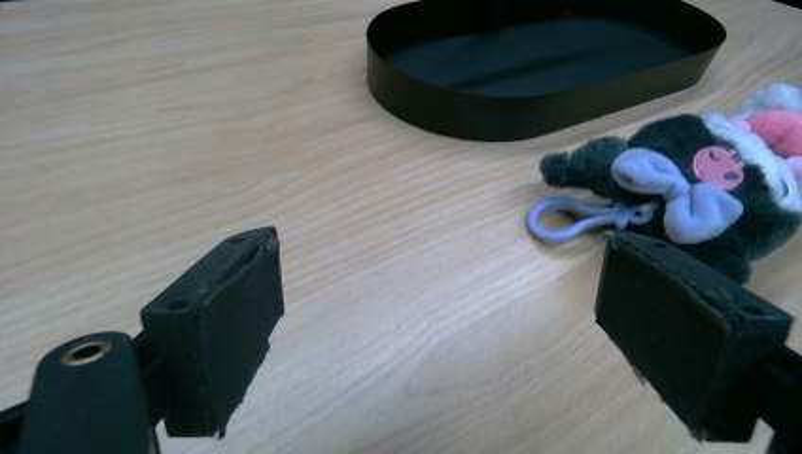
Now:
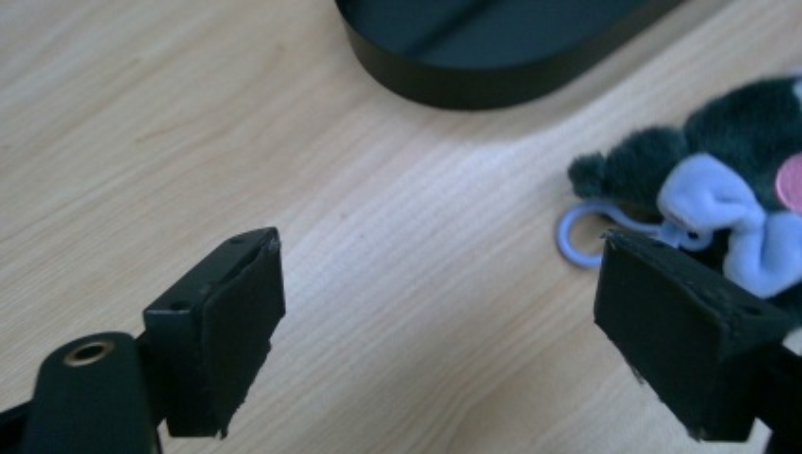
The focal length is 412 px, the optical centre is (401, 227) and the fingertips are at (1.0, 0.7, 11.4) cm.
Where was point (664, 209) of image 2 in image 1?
[617, 171]
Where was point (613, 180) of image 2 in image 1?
[576, 166]
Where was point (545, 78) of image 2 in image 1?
[526, 123]
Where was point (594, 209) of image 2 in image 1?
[560, 201]
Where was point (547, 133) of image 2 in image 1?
[522, 159]
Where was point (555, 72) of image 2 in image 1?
[532, 122]
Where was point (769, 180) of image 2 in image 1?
[689, 163]
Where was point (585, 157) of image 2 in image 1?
[554, 153]
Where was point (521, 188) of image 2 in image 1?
[498, 189]
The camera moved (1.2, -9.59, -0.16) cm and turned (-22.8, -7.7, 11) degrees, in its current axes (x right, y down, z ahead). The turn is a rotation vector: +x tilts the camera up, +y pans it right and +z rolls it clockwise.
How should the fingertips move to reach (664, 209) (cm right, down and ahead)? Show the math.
Match in image 1: (617, 171)
Lens distortion: small
Without the rotation = (617, 171) rotated by (22.8, 7.7, -11) degrees = (706, -93)
Parallax in y = -93 - 209 = -302 px
Pixels from centre = -93 - 227 = -320 px
Depth = (focal length * move down - pixels from centre * move ahead) / parallax = (412 * (-9.59) - (-320) * (-0.16)) / (-302) = (-3951.08 - 51.2) / (-302) = -4002.28 / (-302) = 13.3 cm
Right of the camera = (x - centre x) * depth / focal length = (664 - 401) * 13.3 / 412 = 8.5 cm
Down from the camera = (y - centre y) * depth / focal length = (209 - 227) * 13.3 / 412 = -0.6 cm
From the fingertips = (right, down, depth) - fingertips = (8.5, -0.6, 13.3) - (1.0, 0.7, 11.4) = (7.5, -1.3, 1.9) cm
Would closing now pinch that exact spot? no
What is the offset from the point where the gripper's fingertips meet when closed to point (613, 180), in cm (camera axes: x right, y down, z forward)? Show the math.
Match in image 1: (576, 166)
Lens distortion: small
Without the rotation = (576, 166) rotated by (22.8, 7.7, -11) degrees = (649, -86)
Parallax in y = -86 - 180 = -266 px
Pixels from centre = -86 - 227 = -313 px
Depth = (focal length * move down - pixels from centre * move ahead) / parallax = (412 * (-9.59) - (-313) * (-0.16)) / (-266) = (-3951.08 - 50.08) / (-266) = -4001.16 / (-266) = 15.0 cm
Right of the camera = (x - centre x) * depth / focal length = (613 - 401) * 15.0 / 412 = 7.7 cm
Down from the camera = (y - centre y) * depth / focal length = (180 - 227) * 15.0 / 412 = -1.7 cm
From the fingertips = (right, down, depth) - fingertips = (7.7, -1.7, 15.0) - (1.0, 0.7, 11.4) = (6.7, -2.4, 3.6) cm
Would closing now pinch that exact spot? no
